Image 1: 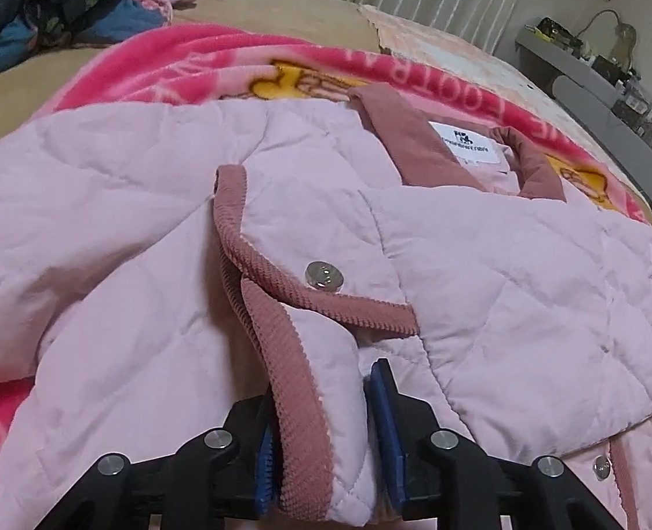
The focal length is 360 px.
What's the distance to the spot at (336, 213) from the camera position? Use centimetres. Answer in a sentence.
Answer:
Its depth is about 15.6 cm.
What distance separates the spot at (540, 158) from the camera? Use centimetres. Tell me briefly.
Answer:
Maybe 32.5 cm.
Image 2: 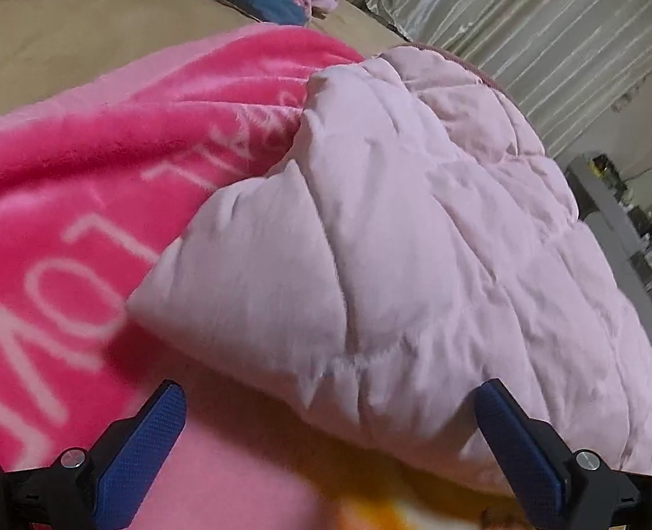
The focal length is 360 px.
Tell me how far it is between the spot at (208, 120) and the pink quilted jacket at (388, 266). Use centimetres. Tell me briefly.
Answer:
Roughly 17.0 cm in a straight line.
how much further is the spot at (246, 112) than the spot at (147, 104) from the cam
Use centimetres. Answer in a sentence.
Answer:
Depth difference is 5.3 cm.
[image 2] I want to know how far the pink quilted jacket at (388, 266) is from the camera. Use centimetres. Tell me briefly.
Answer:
10.6 cm, roughly.
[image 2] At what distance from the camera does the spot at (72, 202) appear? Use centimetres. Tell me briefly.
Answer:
Close to 13.7 cm.
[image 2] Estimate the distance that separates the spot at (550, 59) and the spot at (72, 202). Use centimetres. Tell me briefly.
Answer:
Close to 286.7 cm.
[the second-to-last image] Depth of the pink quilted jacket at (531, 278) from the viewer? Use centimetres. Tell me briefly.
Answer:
15.9 cm.
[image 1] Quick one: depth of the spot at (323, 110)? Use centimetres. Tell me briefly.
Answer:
Estimated at 26.7 cm.
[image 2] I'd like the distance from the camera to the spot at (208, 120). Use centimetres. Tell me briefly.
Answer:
Estimated at 21.0 cm.
